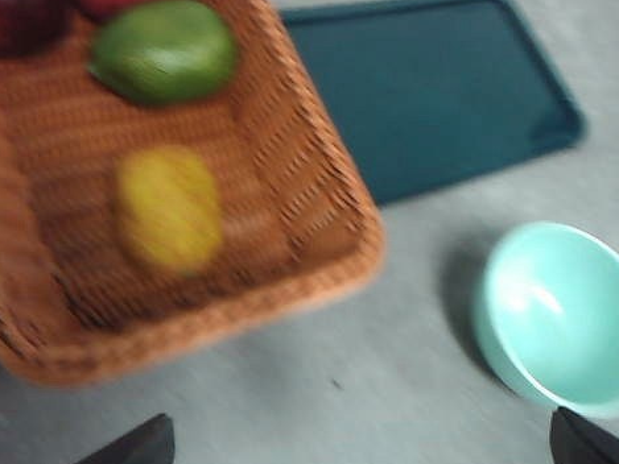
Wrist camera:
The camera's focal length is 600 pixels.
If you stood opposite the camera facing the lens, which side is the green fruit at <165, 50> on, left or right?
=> right
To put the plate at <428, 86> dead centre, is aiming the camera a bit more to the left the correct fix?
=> no
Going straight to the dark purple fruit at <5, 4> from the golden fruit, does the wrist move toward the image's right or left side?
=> left
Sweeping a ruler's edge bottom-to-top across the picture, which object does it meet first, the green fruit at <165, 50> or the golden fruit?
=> the golden fruit
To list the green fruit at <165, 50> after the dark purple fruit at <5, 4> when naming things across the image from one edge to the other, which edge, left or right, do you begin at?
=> left
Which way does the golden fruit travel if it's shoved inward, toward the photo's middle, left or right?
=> right
